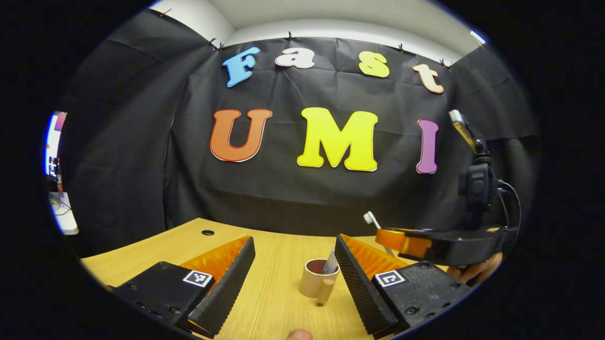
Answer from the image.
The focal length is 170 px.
Query: Seen from the camera, which is farther off, pixel (x=310, y=157) or the toothpaste at (x=329, y=264)? Tell me briefly.
Result: Pixel (x=310, y=157), by depth.
Query: In terms of depth, which comes first from the camera: the tan cup at (x=317, y=283) or pixel (x=308, y=248)? Tell me briefly.
Result: The tan cup at (x=317, y=283) is closer.
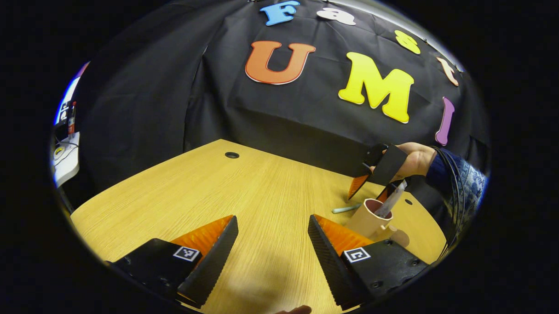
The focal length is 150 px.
Query: Seen from the camera, which is farther off, the bare wooden desktop at (x=241, y=193) or pixel (x=393, y=103)? Tell me briefly.
Result: Pixel (x=393, y=103), by depth.
Query: In terms of depth, which comes first from the camera: the cup at (x=369, y=216) or the toothbrush at (x=346, y=208)? Tell me briefly.
Result: The cup is closer.
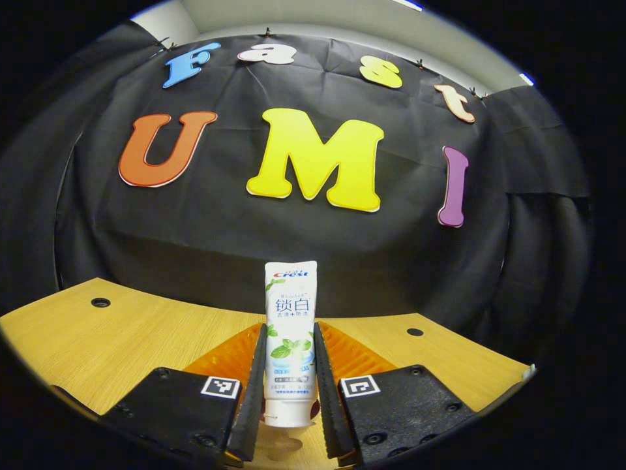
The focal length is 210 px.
Query: Seen from the camera, which is farther off, the toothpaste at (x=289, y=339) or pixel (x=244, y=149)? Tell me briefly.
Result: Pixel (x=244, y=149), by depth.
Query: In terms of depth, which comes first from the camera: pixel (x=341, y=313) or pixel (x=183, y=322)? Tell me briefly.
Result: Pixel (x=183, y=322) is closer.
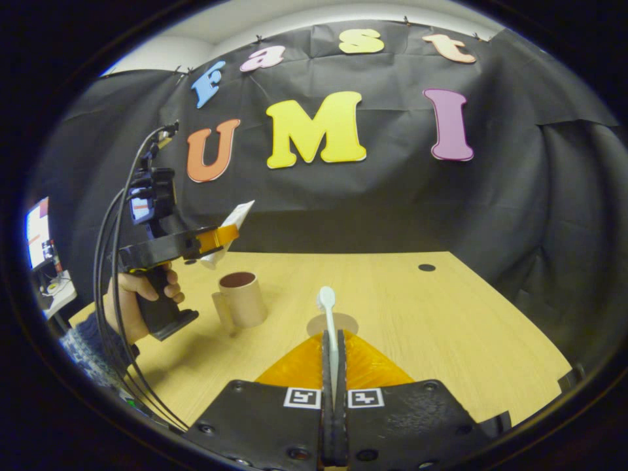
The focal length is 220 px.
Query: Seen from the camera, which is farther off, pixel (x=412, y=372) or pixel (x=237, y=278)? Tell me briefly.
Result: Pixel (x=237, y=278), by depth.
Query: In terms of depth, which comes first from the camera: the cup at (x=240, y=298) or pixel (x=426, y=158)? Tell me briefly.
Result: The cup at (x=240, y=298) is closer.
